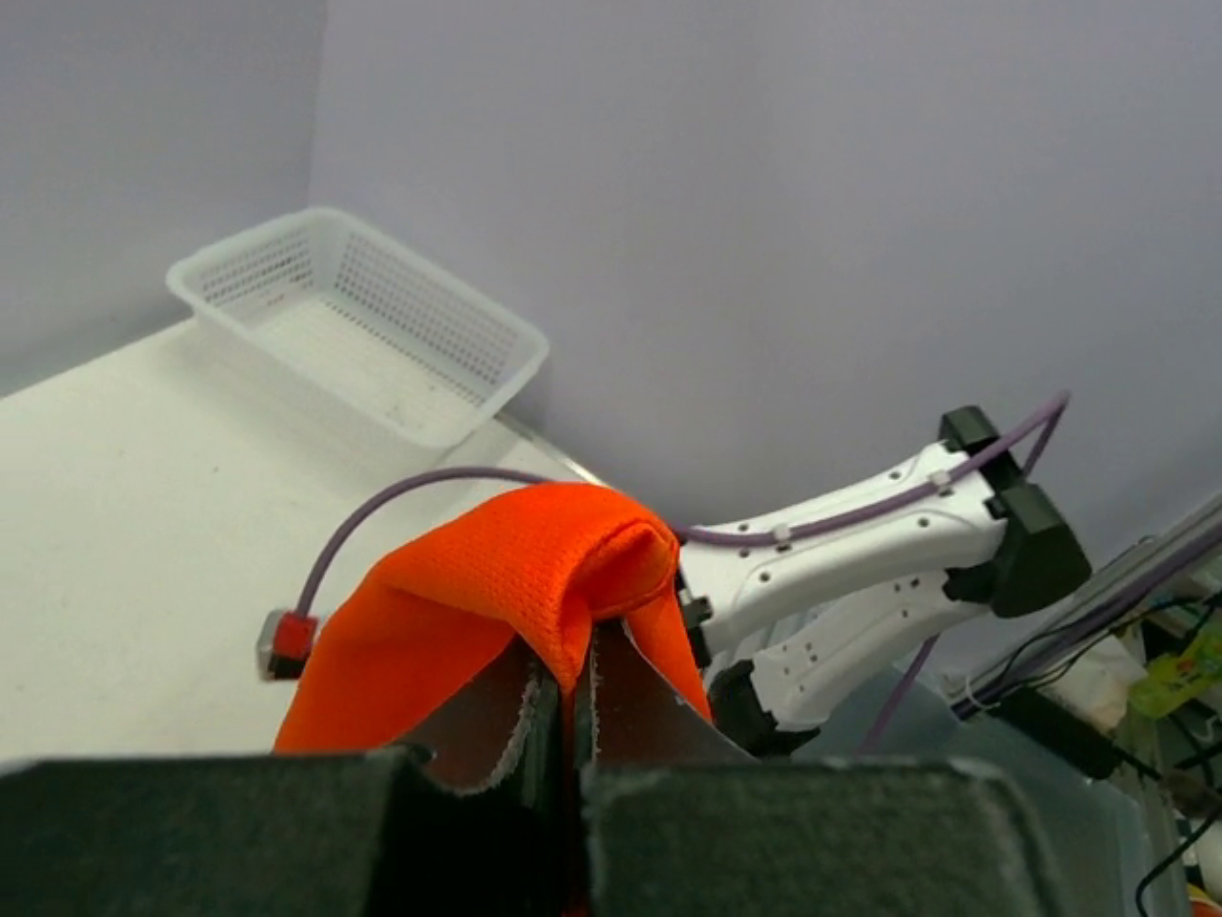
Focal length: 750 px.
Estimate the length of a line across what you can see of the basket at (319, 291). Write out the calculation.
True size ≈ 35.5 cm
Edges: (226, 240), (507, 402)
Size in pixels = √((507 - 226)² + (402 - 240)²) = 324 px
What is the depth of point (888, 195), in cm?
67.3
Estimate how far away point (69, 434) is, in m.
0.69
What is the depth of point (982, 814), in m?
0.03
